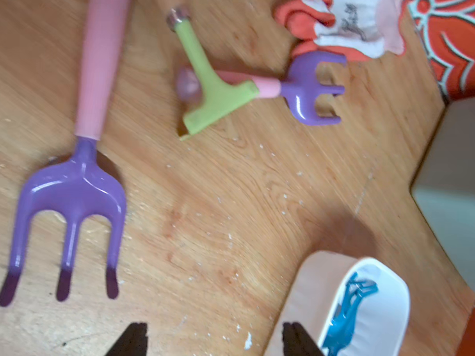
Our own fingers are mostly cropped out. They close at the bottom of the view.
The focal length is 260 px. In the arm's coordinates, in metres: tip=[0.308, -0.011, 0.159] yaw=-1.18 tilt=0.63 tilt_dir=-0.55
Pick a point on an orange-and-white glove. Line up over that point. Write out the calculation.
Orange-and-white glove: pixel (343, 20)
Going straight down, the gripper lands at: (124, 233)
Gap right in the image: about 0.249 m
Gap up in the image: about 0.202 m
Image right, in the arm's axes = (cos(yaw), sin(yaw)) = (cos(-1.18), sin(-1.18)) = (0.381, -0.925)
Image up, in the arm's axes = (-sin(yaw), cos(yaw)) = (0.925, 0.381)
Move = gap right * image right + gap up * image up = 0.249 * (0.381, -0.925) + 0.202 * (0.925, 0.381) = (0.282, -0.153) m
Target = tip + move = (0.308, -0.011) + (0.282, -0.153) = (0.590, -0.164) m
Distance to move = sqrt(0.282^2 + (-0.153)^2) = 0.321 m
Lined up already (within 0.02 m)? 0.321 >= 0.02, so no
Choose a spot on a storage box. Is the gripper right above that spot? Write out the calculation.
Storage box: pixel (294, 296)
Going straight down, the gripper lands at: (124, 233)
Gap right in the image: about 0.184 m
Gap up in the image: about -0.094 m
Image right, in the arm's axes = (cos(yaw), sin(yaw)) = (cos(-1.18), sin(-1.18)) = (0.381, -0.925)
Image up, in the arm's axes = (-sin(yaw), cos(yaw)) = (0.925, 0.381)
Move = gap right * image right + gap up * image up = 0.184 * (0.381, -0.925) + (-0.094) * (0.925, 0.381) = (-0.017, -0.206) m
Target = tip + move = (0.308, -0.011) + (-0.017, -0.206) = (0.291, -0.217) m
Distance to move = sqrt((-0.017)^2 + (-0.206)^2) = 0.207 m
Lined up (within 0.02 m)? 0.207 >= 0.02, so no
